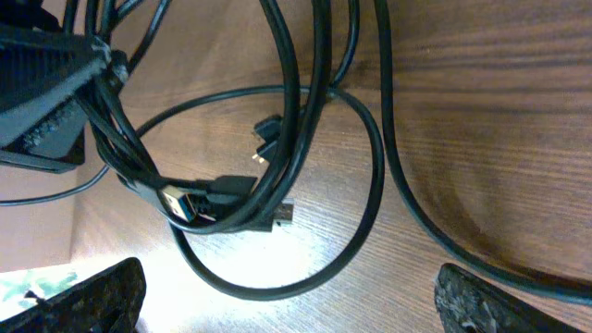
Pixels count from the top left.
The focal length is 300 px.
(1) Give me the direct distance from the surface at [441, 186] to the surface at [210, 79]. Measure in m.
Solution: 0.25m
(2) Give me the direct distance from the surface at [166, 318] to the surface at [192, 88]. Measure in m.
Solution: 0.27m
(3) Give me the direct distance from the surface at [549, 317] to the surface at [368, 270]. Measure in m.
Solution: 0.11m
